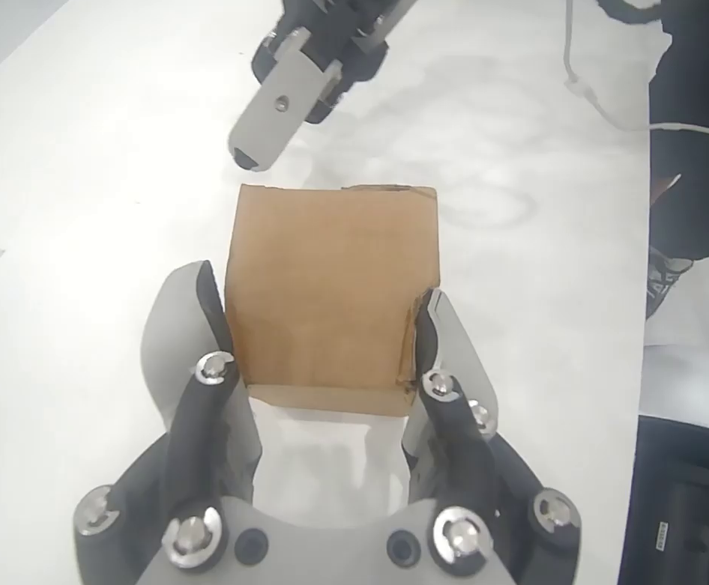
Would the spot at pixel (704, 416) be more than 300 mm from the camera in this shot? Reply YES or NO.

YES

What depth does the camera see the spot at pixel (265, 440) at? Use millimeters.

182 mm

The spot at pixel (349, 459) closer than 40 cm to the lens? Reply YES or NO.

YES

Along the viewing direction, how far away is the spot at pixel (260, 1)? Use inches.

13.6 in

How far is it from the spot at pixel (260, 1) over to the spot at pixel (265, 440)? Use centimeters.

40.6 cm

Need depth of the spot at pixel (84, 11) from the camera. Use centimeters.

34.8 cm

